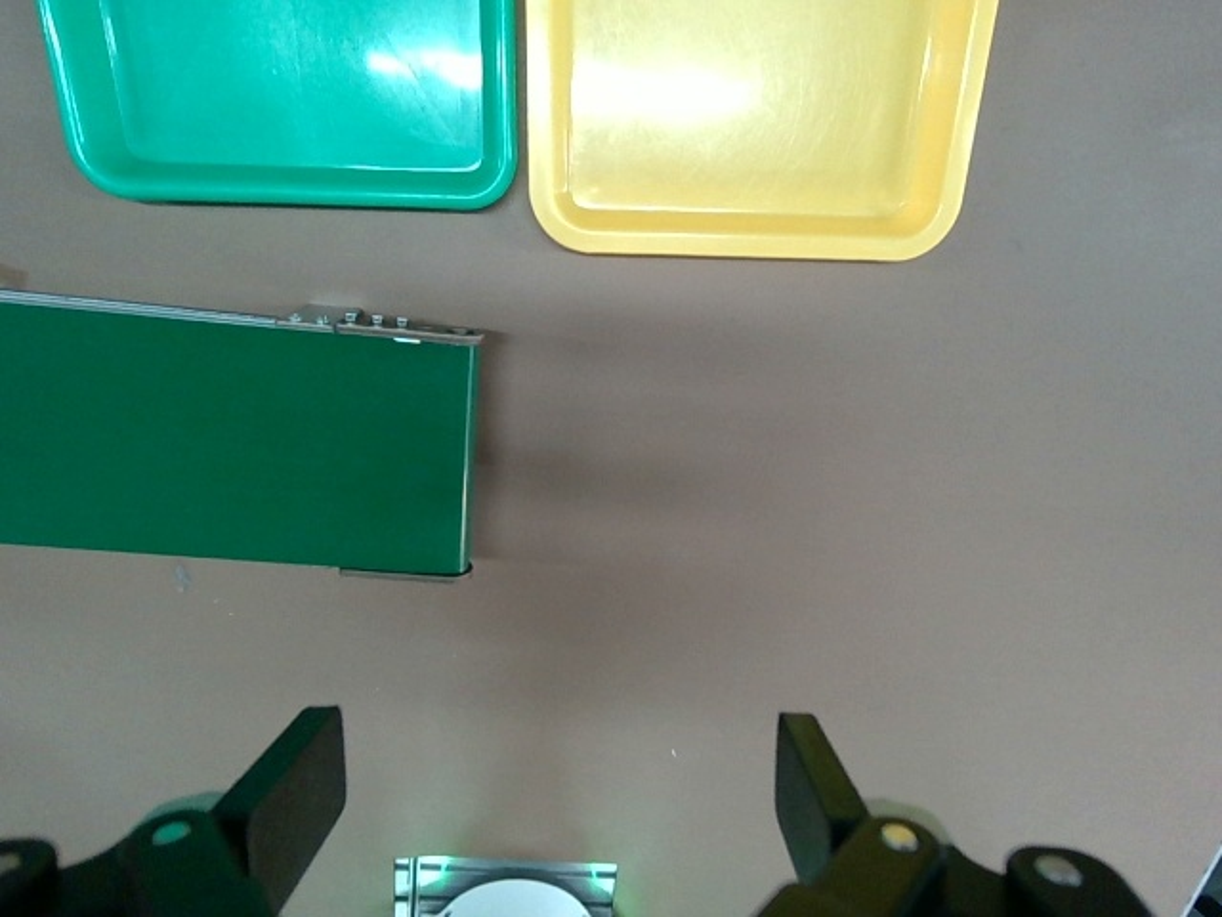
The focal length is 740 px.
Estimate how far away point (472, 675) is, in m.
0.58
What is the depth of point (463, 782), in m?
0.62
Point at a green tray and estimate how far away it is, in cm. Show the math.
Pixel: (340, 104)
Opposite edges: (62, 105), (514, 105)
Apparent size = 514 − 62 = 452 px
Physical size ≈ 25.1 cm
Distance from the camera = focal length × physical size / apparent size = 740 × 25.1 / 452 = 41.1 cm
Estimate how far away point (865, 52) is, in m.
0.44
